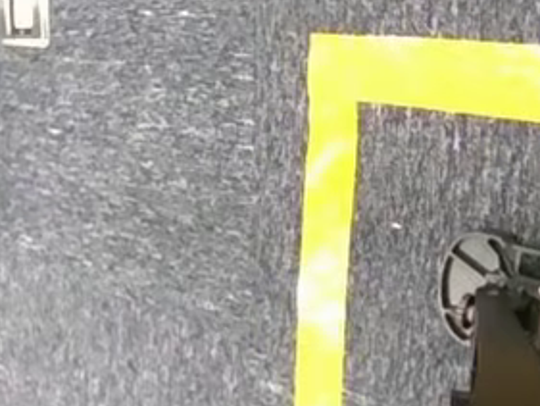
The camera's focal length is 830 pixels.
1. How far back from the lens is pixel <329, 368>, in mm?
765 millimeters
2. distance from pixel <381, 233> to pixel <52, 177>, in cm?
46.5 centimeters
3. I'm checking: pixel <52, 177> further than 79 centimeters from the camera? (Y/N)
Y
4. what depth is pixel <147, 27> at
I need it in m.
0.860 meters
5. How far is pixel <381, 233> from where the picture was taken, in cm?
70.5 centimeters
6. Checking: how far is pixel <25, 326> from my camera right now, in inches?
43.0 inches
